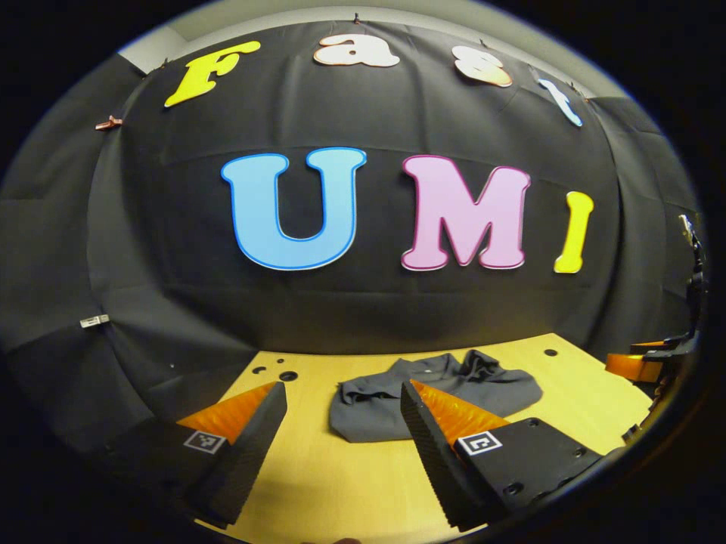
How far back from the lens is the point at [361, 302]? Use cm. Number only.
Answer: 60.2
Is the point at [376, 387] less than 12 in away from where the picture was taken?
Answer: no
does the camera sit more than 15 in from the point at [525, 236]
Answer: yes
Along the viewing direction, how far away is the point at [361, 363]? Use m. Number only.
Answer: 0.658
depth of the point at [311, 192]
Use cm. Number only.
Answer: 49.9
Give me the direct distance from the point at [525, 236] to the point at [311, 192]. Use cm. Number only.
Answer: 56.1
